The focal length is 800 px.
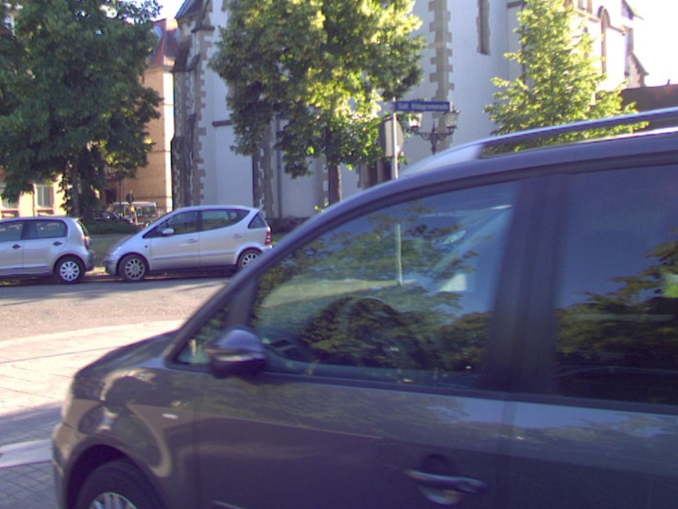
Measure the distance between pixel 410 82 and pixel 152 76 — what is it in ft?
164

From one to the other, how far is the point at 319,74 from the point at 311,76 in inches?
67.3

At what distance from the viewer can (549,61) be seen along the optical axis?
80.9 ft

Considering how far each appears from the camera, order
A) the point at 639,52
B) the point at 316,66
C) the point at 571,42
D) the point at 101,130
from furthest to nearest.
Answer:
the point at 639,52 > the point at 571,42 > the point at 316,66 > the point at 101,130

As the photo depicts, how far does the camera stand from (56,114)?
20004mm

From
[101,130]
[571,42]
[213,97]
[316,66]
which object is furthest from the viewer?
[213,97]

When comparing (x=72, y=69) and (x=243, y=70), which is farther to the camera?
(x=243, y=70)

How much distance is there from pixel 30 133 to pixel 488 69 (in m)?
19.3

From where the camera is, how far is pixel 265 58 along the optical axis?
22.2 metres

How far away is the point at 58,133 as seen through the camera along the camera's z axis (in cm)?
2164

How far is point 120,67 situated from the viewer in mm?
20436

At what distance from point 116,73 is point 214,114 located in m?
14.9

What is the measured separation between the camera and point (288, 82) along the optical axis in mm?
24215

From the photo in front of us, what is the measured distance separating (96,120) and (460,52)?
1558 centimetres

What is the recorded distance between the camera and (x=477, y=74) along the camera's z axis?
31.7m

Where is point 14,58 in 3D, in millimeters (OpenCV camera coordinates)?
(-16900, -9903, 39563)

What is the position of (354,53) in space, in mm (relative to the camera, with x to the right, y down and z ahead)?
(365, -5184, 21028)

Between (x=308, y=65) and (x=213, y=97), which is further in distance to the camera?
(x=213, y=97)

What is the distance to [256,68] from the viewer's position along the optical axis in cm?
2255

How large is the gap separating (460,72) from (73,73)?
1532cm

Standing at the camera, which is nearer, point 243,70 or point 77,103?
point 77,103

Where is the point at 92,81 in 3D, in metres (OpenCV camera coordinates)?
(-6.55, -4.45, 20.38)

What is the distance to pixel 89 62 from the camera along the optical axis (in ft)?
71.2
